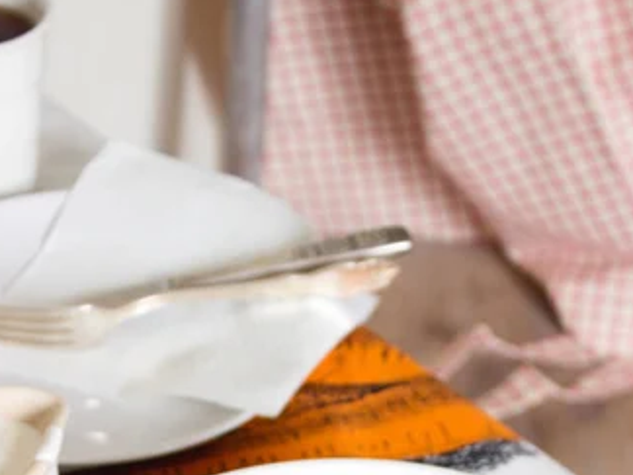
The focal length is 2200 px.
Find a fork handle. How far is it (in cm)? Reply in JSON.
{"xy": [276, 286], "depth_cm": 96.9}
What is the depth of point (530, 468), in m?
0.93
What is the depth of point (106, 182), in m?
1.03
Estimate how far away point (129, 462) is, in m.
0.92
